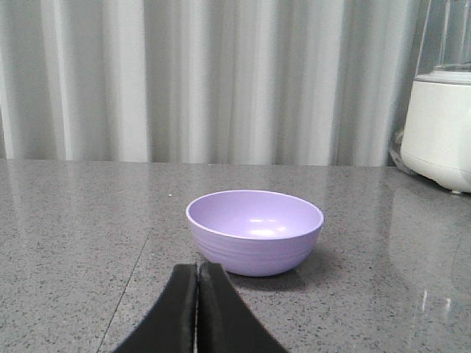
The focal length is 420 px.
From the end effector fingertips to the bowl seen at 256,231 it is 35 cm.
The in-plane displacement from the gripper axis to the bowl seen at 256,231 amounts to 6 cm right and 14 cm down.
